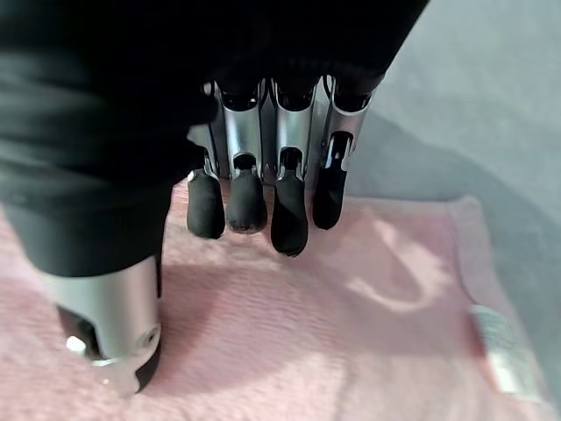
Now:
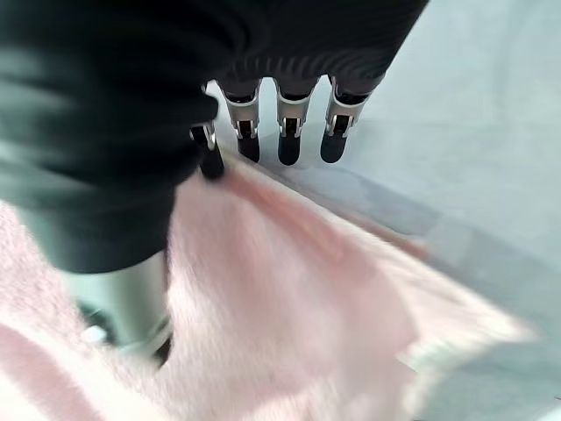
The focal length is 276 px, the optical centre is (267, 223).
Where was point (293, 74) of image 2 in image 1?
on the gripper
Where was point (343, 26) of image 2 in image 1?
on the gripper
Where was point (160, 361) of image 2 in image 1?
on the gripper
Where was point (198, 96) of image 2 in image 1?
on the gripper
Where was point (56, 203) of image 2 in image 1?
on the gripper
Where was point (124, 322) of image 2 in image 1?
on the gripper
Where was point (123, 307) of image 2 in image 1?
on the gripper
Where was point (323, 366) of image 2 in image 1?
out of view
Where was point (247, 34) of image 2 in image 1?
on the gripper
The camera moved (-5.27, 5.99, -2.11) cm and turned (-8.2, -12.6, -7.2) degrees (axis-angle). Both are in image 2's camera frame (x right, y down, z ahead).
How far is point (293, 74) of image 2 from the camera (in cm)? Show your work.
Match in image 1: it moves with the camera, so can't triangulate
Depth by eye ~ 9.1 cm
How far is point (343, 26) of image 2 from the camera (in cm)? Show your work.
Match in image 1: it moves with the camera, so can't triangulate
Depth by eye ~ 7.0 cm
